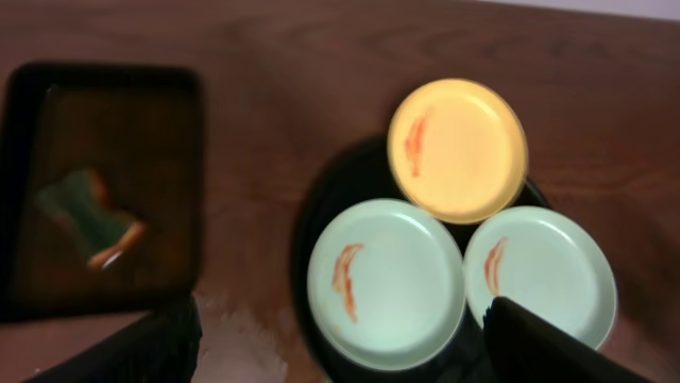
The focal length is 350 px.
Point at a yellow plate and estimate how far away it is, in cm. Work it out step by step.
Pixel: (457, 142)
Endpoints: (424, 85), (489, 215)
Span in pixels = √((489 - 424)² + (215 - 85)²) = 145 px
True span ≈ 18.3 cm
Distance from the camera = focal length × true span / span in pixels = 350 × 18.3 / 145 = 44.2 cm
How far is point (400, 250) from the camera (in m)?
0.419
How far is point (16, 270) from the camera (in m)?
0.340
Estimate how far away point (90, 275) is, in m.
0.351
